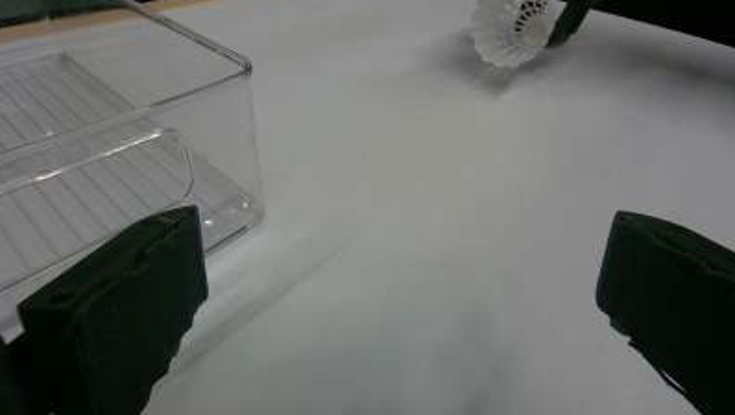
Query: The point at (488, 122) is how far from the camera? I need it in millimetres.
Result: Somewhere near 290 mm.
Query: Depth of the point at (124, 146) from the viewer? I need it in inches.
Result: The depth is 5.0 in.
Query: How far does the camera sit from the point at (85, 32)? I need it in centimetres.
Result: Around 25.4 cm.
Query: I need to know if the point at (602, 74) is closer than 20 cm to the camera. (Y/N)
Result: N
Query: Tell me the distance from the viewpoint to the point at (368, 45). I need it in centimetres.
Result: Around 37.5 cm.
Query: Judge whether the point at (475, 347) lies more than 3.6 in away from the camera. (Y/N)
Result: Y
